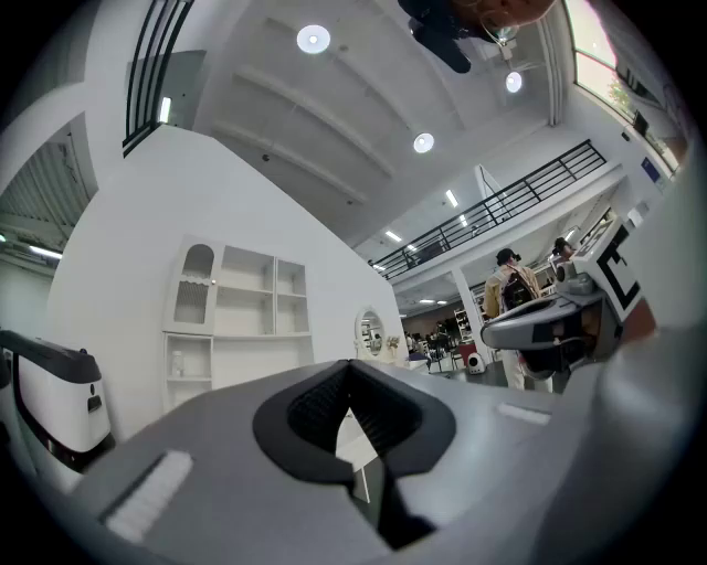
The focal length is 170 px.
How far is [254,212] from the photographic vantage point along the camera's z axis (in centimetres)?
155.7

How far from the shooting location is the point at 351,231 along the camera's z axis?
6335mm

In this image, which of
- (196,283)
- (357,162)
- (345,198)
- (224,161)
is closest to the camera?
(196,283)

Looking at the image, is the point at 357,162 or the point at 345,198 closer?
the point at 357,162

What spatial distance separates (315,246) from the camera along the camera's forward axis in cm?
203.1

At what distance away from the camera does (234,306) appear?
1.133 m

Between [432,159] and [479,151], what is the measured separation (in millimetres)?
1682

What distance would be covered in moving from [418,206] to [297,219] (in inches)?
218.60

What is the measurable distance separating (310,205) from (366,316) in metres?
4.550

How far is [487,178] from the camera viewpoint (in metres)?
4.098

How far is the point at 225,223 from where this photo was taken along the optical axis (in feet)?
4.207

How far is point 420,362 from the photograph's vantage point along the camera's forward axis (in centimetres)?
188.0

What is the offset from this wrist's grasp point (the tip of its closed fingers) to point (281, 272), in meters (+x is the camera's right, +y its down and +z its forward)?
(-0.653, -0.129, 1.386)

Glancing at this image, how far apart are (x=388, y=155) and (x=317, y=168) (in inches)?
87.73

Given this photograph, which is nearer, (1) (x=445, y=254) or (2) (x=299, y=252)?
(2) (x=299, y=252)

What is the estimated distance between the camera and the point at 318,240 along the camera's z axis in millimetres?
2121

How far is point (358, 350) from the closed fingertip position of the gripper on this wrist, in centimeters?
188.3

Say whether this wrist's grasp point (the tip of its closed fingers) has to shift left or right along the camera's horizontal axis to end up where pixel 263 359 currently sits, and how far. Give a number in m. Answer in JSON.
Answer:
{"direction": "left", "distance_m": 0.678}

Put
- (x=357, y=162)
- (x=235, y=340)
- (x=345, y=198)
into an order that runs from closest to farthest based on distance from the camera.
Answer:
(x=235, y=340) < (x=357, y=162) < (x=345, y=198)

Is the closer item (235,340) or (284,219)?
(235,340)

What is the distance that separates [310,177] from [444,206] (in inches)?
209.47

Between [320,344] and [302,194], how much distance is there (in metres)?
4.923

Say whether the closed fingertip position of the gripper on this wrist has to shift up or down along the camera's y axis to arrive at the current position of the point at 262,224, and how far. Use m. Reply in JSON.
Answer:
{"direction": "up", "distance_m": 0.637}

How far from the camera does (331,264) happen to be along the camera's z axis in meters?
2.118

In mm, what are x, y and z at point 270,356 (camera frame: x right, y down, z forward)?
(-634, 614, 1183)

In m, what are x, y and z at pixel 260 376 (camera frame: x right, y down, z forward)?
(-0.677, 0.734, 1.067)

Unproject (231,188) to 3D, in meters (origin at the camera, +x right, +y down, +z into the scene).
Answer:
(-1.273, -0.993, 1.435)
